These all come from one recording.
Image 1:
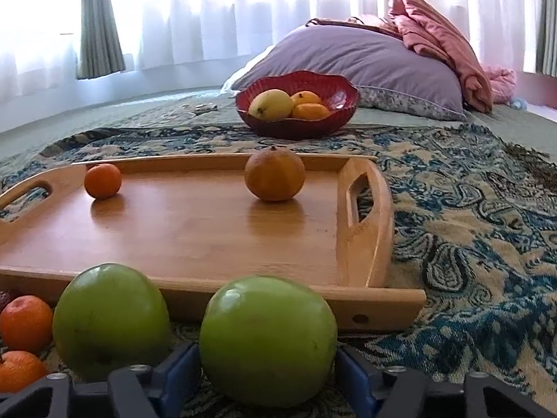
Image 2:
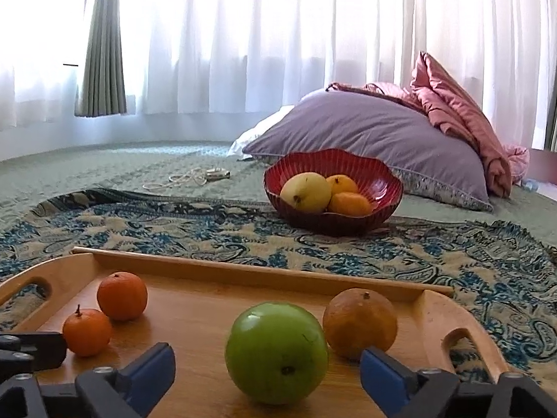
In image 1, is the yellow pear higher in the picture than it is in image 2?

yes

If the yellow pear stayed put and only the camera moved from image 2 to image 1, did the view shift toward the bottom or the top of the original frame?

the bottom

